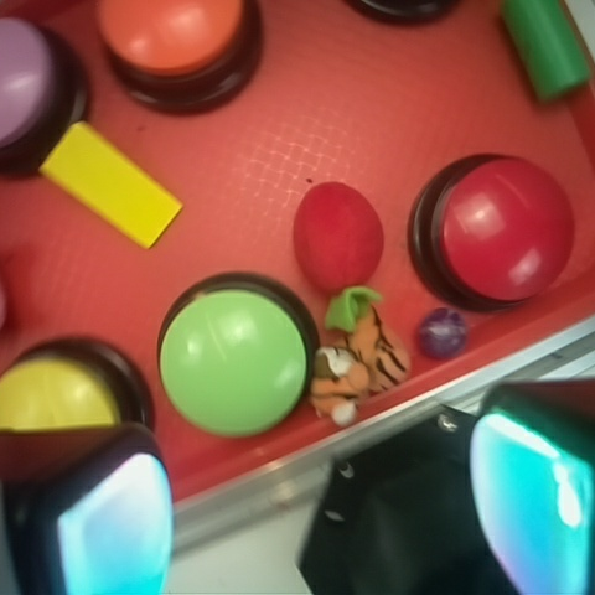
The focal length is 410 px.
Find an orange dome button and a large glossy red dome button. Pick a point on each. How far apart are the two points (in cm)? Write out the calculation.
Orange dome button: at (167, 37), depth ≈ 19.4 cm
Large glossy red dome button: at (507, 234), depth ≈ 20.2 cm
Difference across the image ≈ 19.5 cm
Depth difference = 20.2 - 19.4 = 0.8 cm
Distance = √(difference across the image² + depth difference²) = √(19.5² + 0.8²) = 19.5 cm
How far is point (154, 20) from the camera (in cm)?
19.2
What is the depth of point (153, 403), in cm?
22.9
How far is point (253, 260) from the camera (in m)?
0.229
